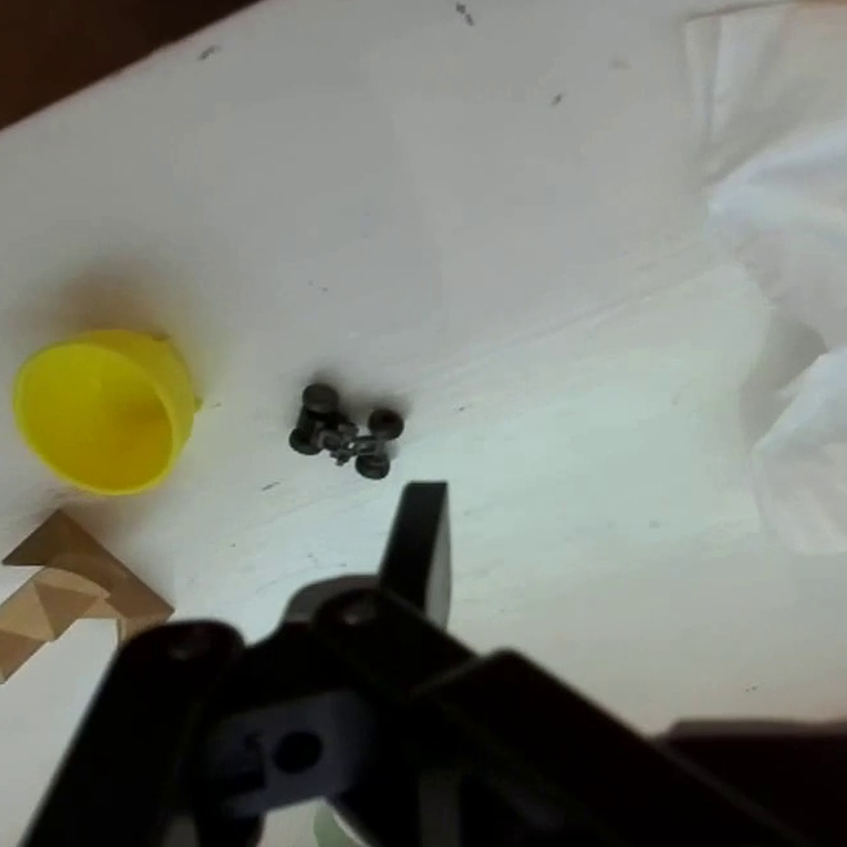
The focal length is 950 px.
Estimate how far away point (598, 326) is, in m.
0.334
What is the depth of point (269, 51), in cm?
30.5
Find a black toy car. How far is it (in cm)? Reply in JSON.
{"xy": [345, 433], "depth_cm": 34.7}
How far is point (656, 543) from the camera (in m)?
0.371
